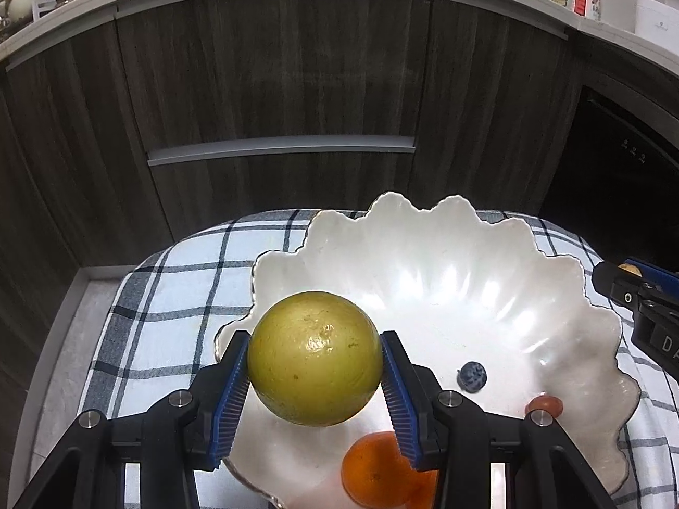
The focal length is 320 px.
**Question:** To shift the view from the yellow-green round fruit seen at <313, 357> toward the blueberry, should the camera pan right or left?
**Answer:** right

**Question:** A robot ignoring depth compares the image sizes of the blueberry and the yellow-green round fruit seen at <313, 357>. Would it underestimate or overestimate the true size of the blueberry relative to the yellow-green round fruit seen at <313, 357>?
**Answer:** underestimate

**Question:** Suppose the yellow-green round fruit seen at <313, 357> and the blueberry switched positions. On which side of the yellow-green round fruit seen at <313, 357> would the blueberry then be, left or right?
**Answer:** left

